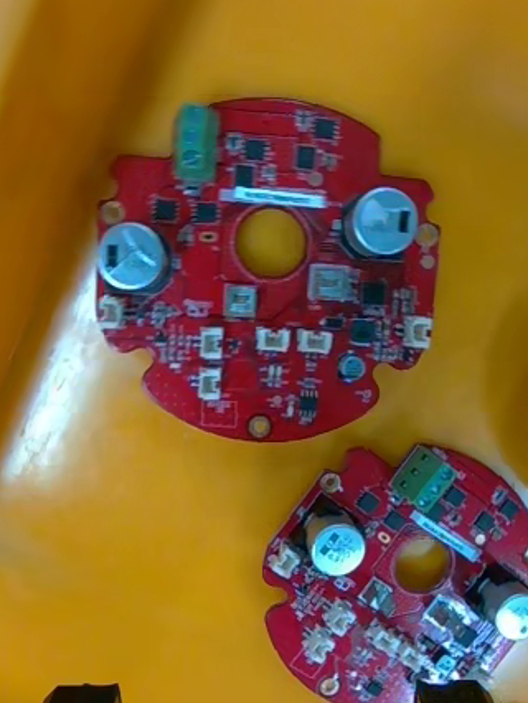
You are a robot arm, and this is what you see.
### How much farther than the surface at column 43, row 152 is the surface at column 390, row 12 from the camera? A rough figure will do. Write numbers in words.
Three centimetres

### Give the depth of the surface at column 307, row 109 relative to the camera. A rough figure will do. Write numbers in words.
Seventeen centimetres

### Camera-to-surface at column 47, row 276 range? A rough figure will do. Write numbers in words.
Eighteen centimetres

### Estimate how far the surface at column 390, row 12 lies from the surface at column 119, row 345 in the physical scene. A rough figure will do. Write numbers in words.
Eleven centimetres

### Does the surface at column 25, row 586 lie farther from the camera than the surface at column 119, row 345? True or false?
True

### Estimate depth: the surface at column 520, row 155. A rough figure will do. Write numbers in words.
Eighteen centimetres

### Determine the distance from the surface at column 43, row 152 to the surface at column 47, row 276. A rough figure will do. Write numbers in words.
Four centimetres

